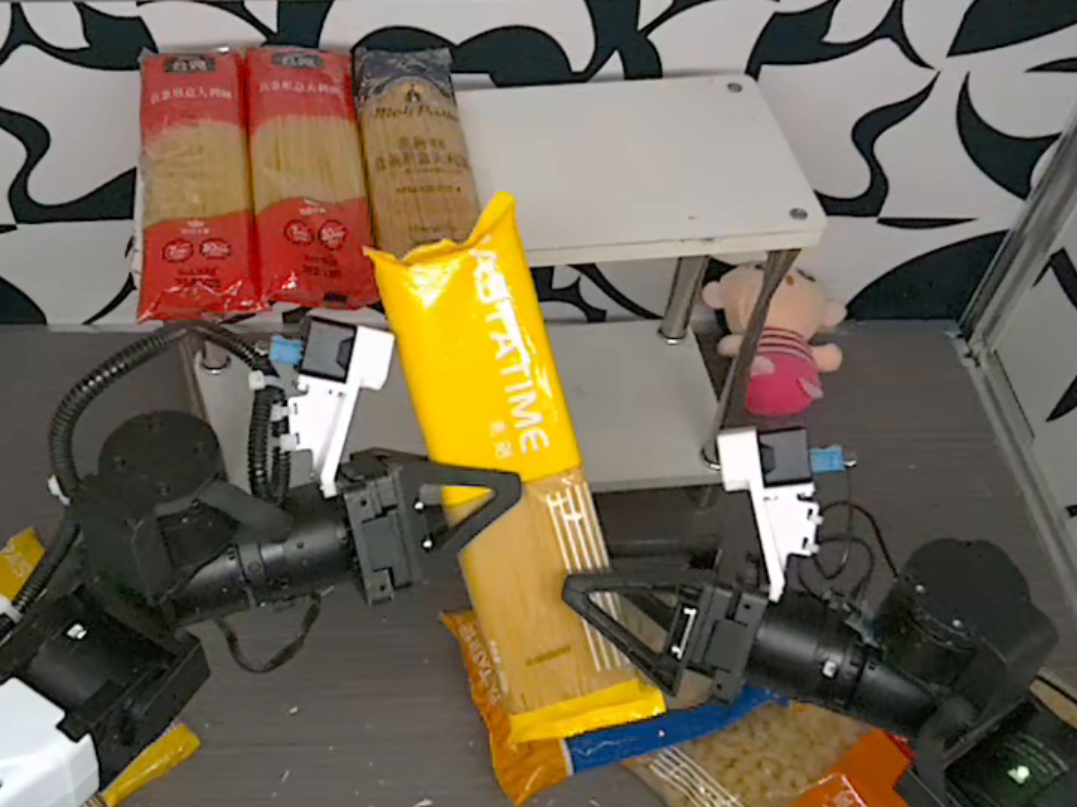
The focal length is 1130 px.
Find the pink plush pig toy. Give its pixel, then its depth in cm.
(798, 353), 114.7 cm
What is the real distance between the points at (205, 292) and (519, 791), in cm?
44.5
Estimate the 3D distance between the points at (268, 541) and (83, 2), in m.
0.645
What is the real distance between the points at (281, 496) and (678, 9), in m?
0.667
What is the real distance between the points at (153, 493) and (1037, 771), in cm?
43.8
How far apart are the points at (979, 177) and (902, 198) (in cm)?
7.5
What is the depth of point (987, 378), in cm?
126.9
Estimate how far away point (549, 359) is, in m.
0.615
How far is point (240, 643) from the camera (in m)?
0.629
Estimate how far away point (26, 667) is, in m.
0.530
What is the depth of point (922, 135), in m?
1.104
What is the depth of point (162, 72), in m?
0.899
